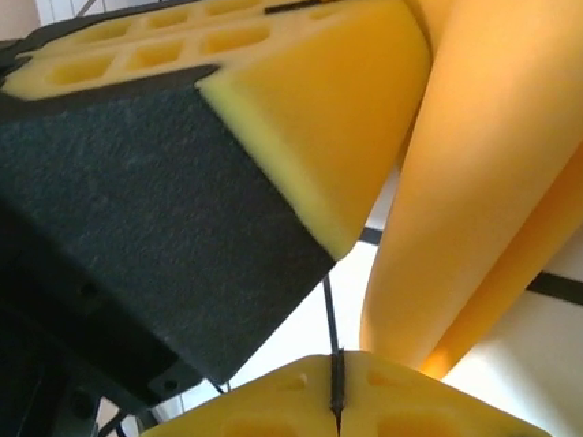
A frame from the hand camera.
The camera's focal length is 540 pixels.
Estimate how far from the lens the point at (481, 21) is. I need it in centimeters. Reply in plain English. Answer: Looking through the camera, the point at (481, 21) is about 6.3 centimeters away.
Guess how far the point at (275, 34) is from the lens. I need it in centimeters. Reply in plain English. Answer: The point at (275, 34) sits 7.8 centimeters from the camera.
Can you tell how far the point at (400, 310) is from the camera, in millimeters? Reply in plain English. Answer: From the lens, the point at (400, 310) is about 95 millimeters away.
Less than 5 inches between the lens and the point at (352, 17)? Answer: Yep
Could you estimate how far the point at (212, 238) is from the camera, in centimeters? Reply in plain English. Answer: The point at (212, 238) has a depth from the camera of 7.9 centimeters.
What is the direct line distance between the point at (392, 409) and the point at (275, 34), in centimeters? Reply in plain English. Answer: Straight-line distance, the point at (392, 409) to the point at (275, 34): 5.5 centimeters.
